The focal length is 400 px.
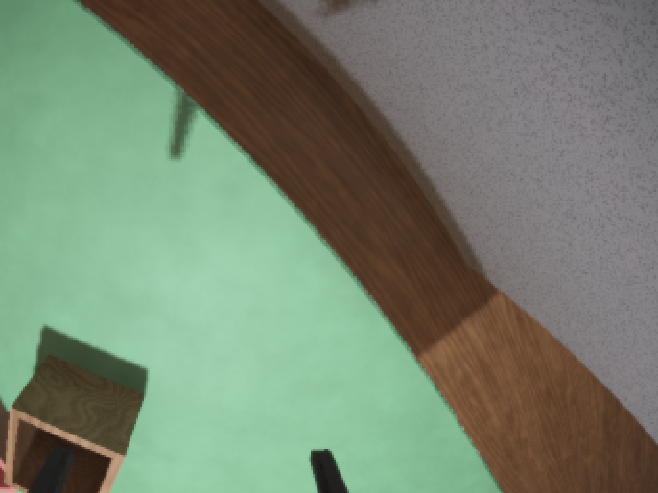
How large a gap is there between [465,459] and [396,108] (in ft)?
2.08

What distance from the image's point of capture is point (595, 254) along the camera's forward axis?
450mm

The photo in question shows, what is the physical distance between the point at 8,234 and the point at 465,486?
1.629 feet

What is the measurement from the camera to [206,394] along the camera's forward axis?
0.28m

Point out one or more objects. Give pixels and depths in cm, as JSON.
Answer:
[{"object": "bin", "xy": [73, 417], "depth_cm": 21.2}]

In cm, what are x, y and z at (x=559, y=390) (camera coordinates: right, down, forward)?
(99.6, 51.8, 144.6)

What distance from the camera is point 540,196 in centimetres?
50.9

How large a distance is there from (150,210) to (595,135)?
384 millimetres

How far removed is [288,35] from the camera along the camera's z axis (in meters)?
0.91

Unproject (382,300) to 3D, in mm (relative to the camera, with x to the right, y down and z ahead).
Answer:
(157, 150, 1162)

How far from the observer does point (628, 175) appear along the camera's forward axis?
0.31m

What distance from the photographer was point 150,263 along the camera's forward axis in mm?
248

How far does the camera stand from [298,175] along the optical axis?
1.01 m

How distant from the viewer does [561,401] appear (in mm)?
1473

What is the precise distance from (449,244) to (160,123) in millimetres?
1031
